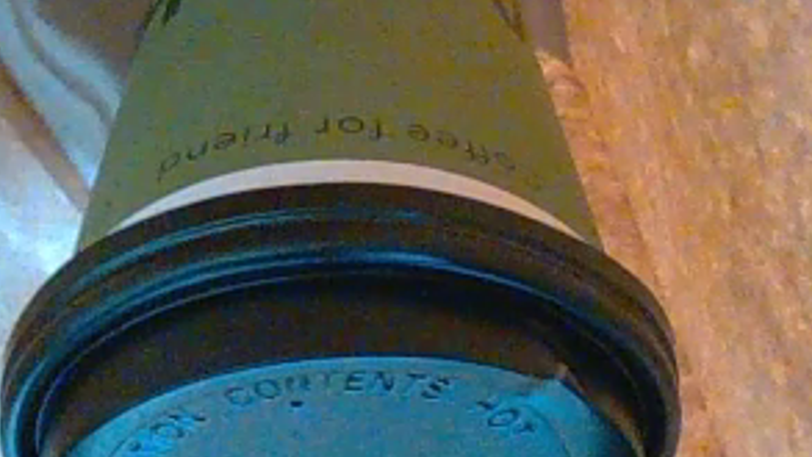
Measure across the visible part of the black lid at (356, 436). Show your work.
Physical size ≈ 7.8 cm
Edge pixels: (4, 436), (674, 436)
Size in the image = 674 - 4 = 670 px
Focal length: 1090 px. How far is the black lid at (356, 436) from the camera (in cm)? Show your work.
Depth = focal length × physical size / size in the image = 1090 × 7.8 / 670 = 12.7 cm
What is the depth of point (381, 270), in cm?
11.3
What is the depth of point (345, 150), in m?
0.12
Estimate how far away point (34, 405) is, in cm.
12.2
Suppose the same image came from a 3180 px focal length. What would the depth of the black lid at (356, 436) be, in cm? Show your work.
Depth = focal length × physical size / size in the image = 3180 × 7.8 / 670 = 37.0 cm
